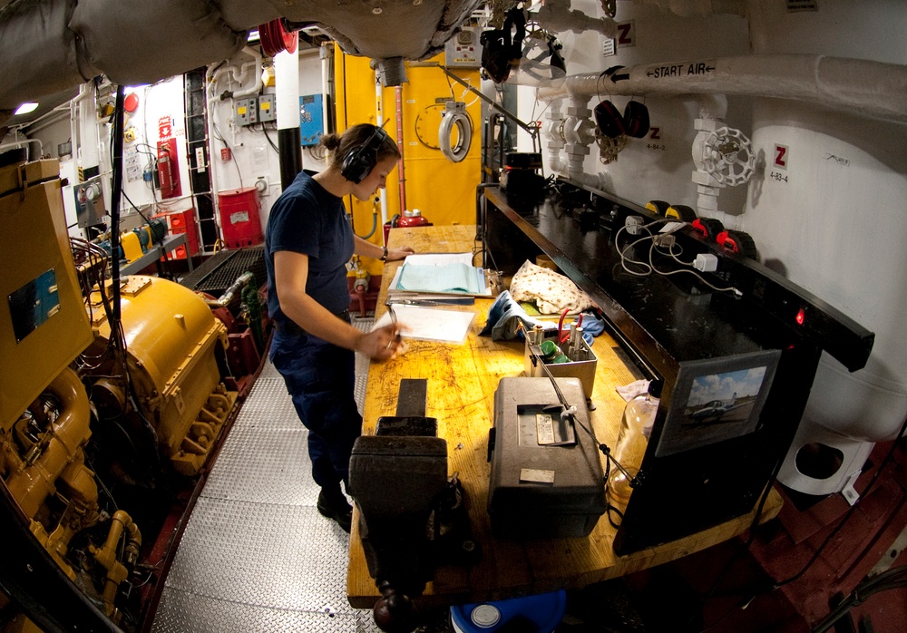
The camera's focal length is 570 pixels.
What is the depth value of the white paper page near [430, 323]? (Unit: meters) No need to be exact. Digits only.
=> 1.7
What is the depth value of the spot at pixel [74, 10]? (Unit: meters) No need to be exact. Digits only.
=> 0.8
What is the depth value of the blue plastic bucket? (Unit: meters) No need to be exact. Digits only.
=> 1.2
